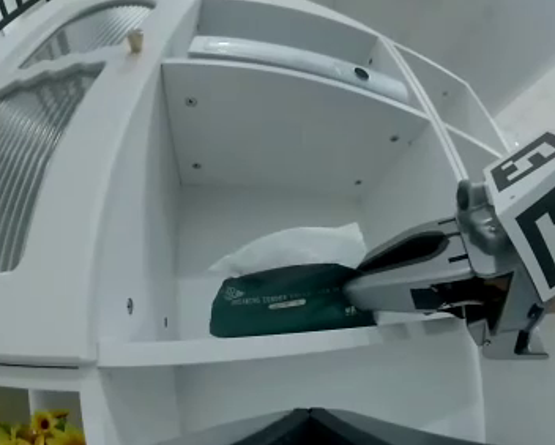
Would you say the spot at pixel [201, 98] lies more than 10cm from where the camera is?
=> yep
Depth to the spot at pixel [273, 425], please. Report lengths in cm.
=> about 7.1cm
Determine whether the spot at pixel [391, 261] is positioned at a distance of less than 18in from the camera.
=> yep
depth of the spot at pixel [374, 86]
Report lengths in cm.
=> about 33.7cm
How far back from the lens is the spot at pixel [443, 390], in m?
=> about 0.358m
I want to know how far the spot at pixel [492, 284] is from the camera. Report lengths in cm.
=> about 12.0cm
